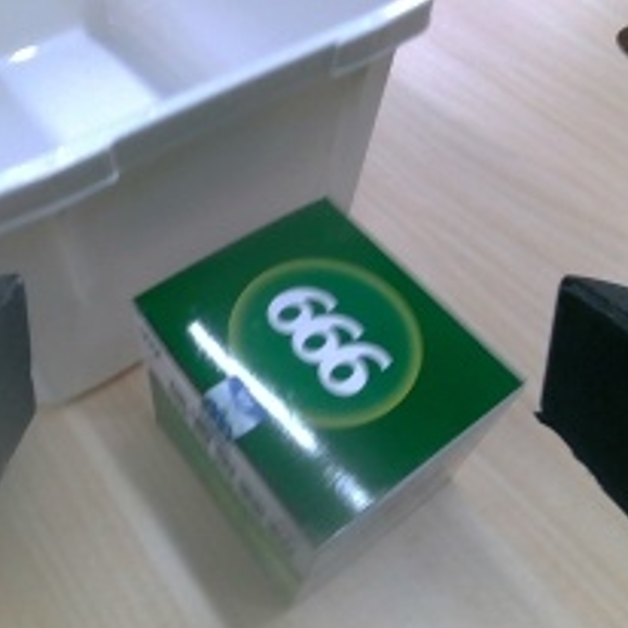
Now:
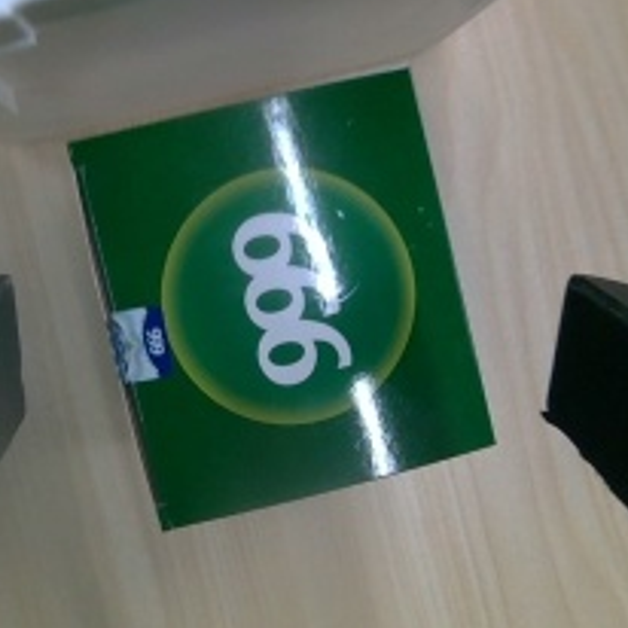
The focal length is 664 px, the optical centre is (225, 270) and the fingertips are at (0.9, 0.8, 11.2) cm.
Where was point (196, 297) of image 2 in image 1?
[259, 358]
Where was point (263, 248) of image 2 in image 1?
[292, 313]
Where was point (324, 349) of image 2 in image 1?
[367, 360]
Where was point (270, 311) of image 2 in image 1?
[315, 350]
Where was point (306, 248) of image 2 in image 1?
[322, 302]
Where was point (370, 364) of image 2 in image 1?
[404, 360]
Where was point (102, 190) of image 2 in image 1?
[165, 318]
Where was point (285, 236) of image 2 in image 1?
[303, 300]
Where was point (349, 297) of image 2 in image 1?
[366, 323]
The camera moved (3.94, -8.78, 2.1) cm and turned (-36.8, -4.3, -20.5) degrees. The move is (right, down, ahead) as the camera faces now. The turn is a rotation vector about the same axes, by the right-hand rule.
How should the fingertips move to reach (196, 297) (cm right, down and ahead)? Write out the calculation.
Match in image 1: (259, 358)
Lens distortion: small
Without the rotation = (259, 358) rotated by (36.8, 4.3, 20.5) degrees = (365, -74)
Disparity in y = -74 − 297 = -371 px
Pixels from centre = -74 − 270 = -344 px
Depth = (focal length × move down − pixels from centre × move ahead) / disparity = (664 × (-8.78) − (-344) × 2.1) / (-371) = (-5829.92 − (-722.4)) / (-371) = -5107.52 / (-371) = 13.8 cm
Right of the camera = (x − centre x) × depth / focal length = (196 − 225) × 13.8 / 664 = -0.6 cm
Down from the camera = (y − centre y) × depth / focal length = (297 − 270) × 13.8 / 664 = 0.6 cm
From the fingertips = (right, down, depth) − fingertips = (-0.6, 0.6, 13.8) − (0.9, 0.8, 11.2) = (-1.5, -0.2, 2.6) cm
Between the fingers? no
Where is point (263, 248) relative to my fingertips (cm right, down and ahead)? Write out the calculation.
Match in image 1: (292, 313)
Lens distortion: small
Without the rotation = (292, 313) rotated by (36.8, 4.3, 20.5) degrees = (424, -115)
Disparity in y = -115 − 248 = -363 px
Pixels from centre = -115 − 270 = -385 px
Depth = (focal length × move down − pixels from centre × move ahead) / disparity = (664 × (-8.78) − (-385) × 2.1) / (-363) = (-5829.92 − (-808.5)) / (-363) = -5021.42 / (-363) = 13.8 cm
Right of the camera = (x − centre x) × depth / focal length = (263 − 225) × 13.8 / 664 = 0.8 cm
Down from the camera = (y − centre y) × depth / focal length = (248 − 270) × 13.8 / 664 = -0.5 cm
From the fingertips = (right, down, depth) − fingertips = (0.8, -0.5, 13.8) − (0.9, 0.8, 11.2) = (-0.1, -1.3, 2.6) cm
Between the fingers? no
